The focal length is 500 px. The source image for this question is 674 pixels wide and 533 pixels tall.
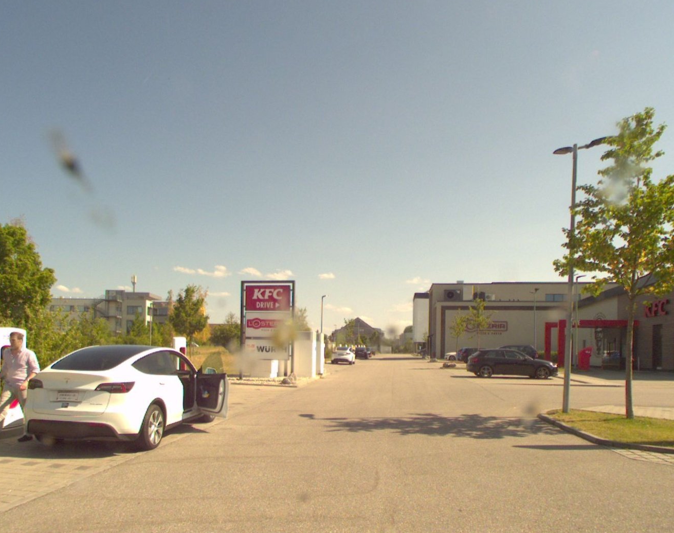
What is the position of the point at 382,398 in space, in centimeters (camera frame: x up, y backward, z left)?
(-400, -1488, -136)

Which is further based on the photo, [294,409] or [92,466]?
[294,409]

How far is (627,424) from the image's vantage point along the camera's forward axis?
9.52 metres

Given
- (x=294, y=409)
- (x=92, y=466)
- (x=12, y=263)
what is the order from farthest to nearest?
1. (x=12, y=263)
2. (x=294, y=409)
3. (x=92, y=466)

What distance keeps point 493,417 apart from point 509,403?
3.19 metres

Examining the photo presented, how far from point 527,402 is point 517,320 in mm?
48433

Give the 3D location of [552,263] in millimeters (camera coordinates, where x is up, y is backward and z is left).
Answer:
(5, -12130, -5015)

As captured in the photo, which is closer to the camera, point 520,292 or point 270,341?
point 270,341

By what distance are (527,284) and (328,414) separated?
57547 mm

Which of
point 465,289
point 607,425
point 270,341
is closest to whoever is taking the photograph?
point 607,425

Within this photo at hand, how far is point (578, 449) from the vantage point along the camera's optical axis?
7.28 meters

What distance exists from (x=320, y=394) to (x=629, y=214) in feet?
32.8

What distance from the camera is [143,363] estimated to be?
7.65m

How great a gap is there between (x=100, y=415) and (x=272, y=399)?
27.7 feet

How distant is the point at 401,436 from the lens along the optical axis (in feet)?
27.6

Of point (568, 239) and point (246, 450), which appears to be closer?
point (246, 450)

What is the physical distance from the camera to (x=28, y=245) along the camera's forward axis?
687 inches

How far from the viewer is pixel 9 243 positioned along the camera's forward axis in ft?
53.5

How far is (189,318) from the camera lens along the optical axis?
36029mm

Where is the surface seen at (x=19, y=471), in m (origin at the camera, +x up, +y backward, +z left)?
(-2.57, -5.84, 4.07)

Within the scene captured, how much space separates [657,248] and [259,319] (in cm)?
1504

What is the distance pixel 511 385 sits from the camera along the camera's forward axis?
19.0 metres

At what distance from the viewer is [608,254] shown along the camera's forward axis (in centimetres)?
1038
